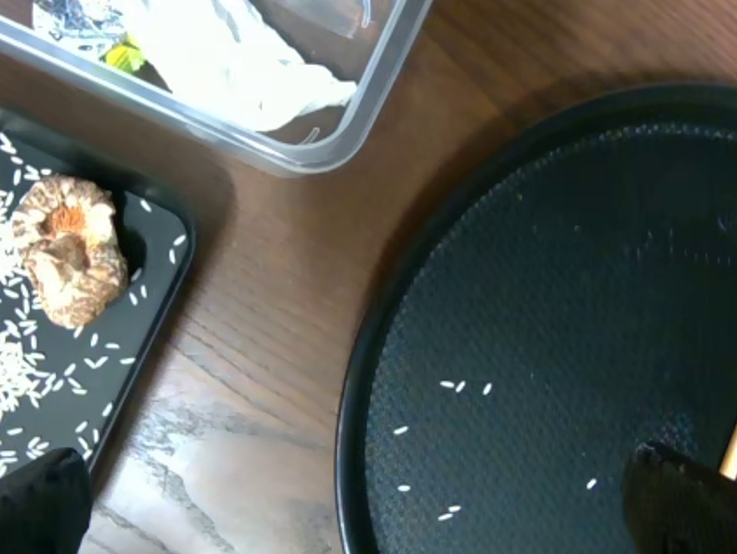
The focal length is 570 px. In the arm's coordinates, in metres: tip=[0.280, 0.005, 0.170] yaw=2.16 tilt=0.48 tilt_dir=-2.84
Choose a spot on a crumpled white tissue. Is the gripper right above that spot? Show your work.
Crumpled white tissue: pixel (224, 48)
Where the gripper would land: (302, 347)
Gap right in the picture ≈ -0.036 m
Gap up in the picture ≈ 0.131 m
Picture right, in the arm's axes = (cos(yaw), sin(yaw)) = (cos(2.16), sin(2.16)) = (-0.556, 0.831)
Picture up, in the arm's axes = (-sin(yaw), cos(yaw)) = (-0.831, -0.556)
Move = gap right × picture right + gap up × picture up = -0.036 × (-0.556, 0.831) + 0.131 × (-0.831, -0.556) = (-0.089, -0.103) m
Target = tip + move = (0.280, 0.005) + (-0.089, -0.103) = (0.191, -0.098) m
Distance to move = √((-0.089)² + (-0.103)²) = 0.136 m
Lined up (within 0.02 m)? 0.136 ≥ 0.02, so no
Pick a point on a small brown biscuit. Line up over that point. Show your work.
Small brown biscuit: pixel (72, 249)
Where the gripper would land: (302, 347)
Gap right in the picture ≈ -0.100 m
Gap up in the picture ≈ 0.045 m
Picture right, in the arm's axes = (cos(yaw), sin(yaw)) = (cos(2.16), sin(2.16)) = (-0.556, 0.831)
Picture up, in the arm's axes = (-sin(yaw), cos(yaw)) = (-0.831, -0.556)
Move = gap right × picture right + gap up × picture up = -0.100 × (-0.556, 0.831) + 0.045 × (-0.831, -0.556) = (0.018, -0.108) m
Target = tip + move = (0.280, 0.005) + (0.018, -0.108) = (0.298, -0.103) m
Distance to move = √(0.018² + (-0.108)²) = 0.109 m
Lined up already (within 0.02 m)? 0.109 ≥ 0.02, so no
